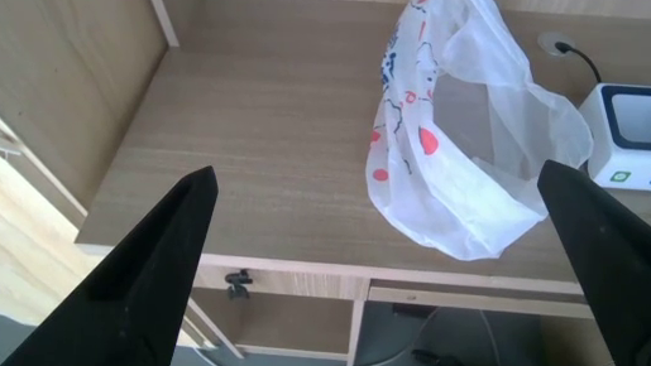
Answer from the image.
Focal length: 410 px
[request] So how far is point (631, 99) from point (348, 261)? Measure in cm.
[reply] Approximately 36.5 cm.
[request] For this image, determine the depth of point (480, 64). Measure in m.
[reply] It's roughly 0.522 m from the lens.
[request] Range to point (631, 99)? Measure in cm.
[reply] Somewhere near 45.3 cm.
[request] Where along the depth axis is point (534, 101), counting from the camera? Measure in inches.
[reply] Close to 19.3 in.
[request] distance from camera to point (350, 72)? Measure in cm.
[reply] Point (350, 72) sits about 56.9 cm away.
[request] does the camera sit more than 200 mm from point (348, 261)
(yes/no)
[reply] Yes
